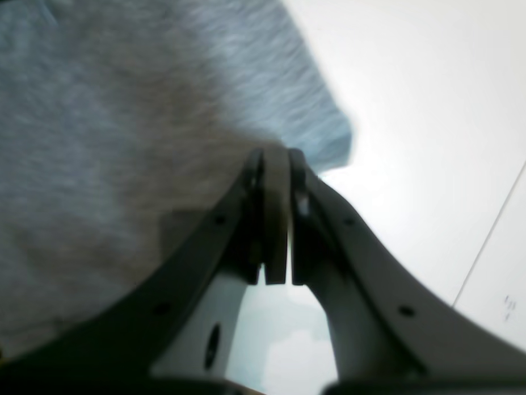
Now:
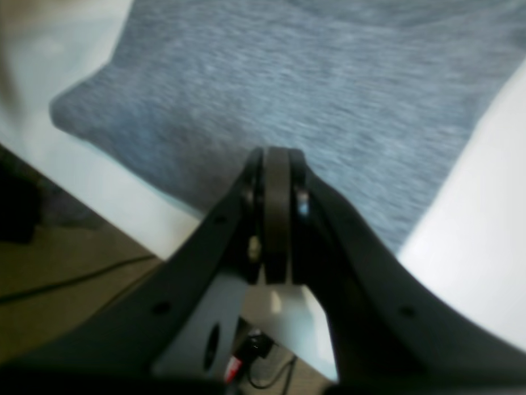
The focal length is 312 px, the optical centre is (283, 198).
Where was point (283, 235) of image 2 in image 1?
on the gripper
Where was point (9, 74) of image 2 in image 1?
out of view
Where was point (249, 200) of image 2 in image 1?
on the gripper
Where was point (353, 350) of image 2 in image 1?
on the gripper
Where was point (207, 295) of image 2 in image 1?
on the gripper
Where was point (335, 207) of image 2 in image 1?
on the gripper
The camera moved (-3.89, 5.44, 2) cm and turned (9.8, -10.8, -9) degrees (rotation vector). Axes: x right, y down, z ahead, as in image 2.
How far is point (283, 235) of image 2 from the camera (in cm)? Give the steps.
Same point in image 1: it moves with the camera, so can't triangulate
Estimated depth ≈ 8.9 cm
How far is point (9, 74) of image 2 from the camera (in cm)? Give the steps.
Same point in image 1: out of view, so can't triangulate
Estimated depth ≈ 20.4 cm
